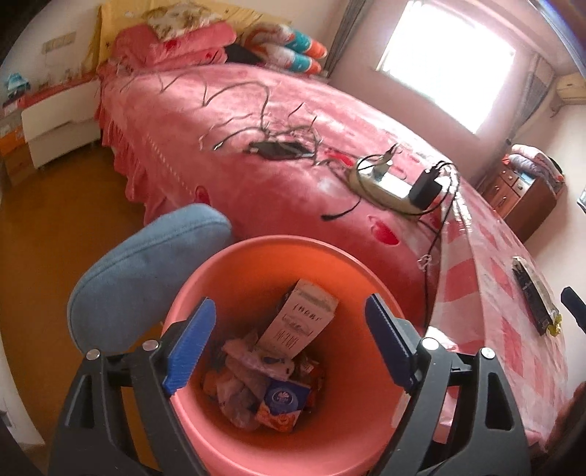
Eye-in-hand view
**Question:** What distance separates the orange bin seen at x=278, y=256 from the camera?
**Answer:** Around 21.5 cm.

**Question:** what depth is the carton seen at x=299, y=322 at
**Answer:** About 23.9 cm.

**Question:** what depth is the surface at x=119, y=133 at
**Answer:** I'd estimate 56.1 cm.

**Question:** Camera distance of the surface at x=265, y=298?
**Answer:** Roughly 25.0 cm from the viewpoint.

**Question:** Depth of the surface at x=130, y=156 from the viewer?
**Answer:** Estimated at 53.5 cm.

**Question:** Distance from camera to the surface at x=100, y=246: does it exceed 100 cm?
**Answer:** No

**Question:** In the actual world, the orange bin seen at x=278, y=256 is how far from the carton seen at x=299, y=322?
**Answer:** Approximately 8.3 cm.

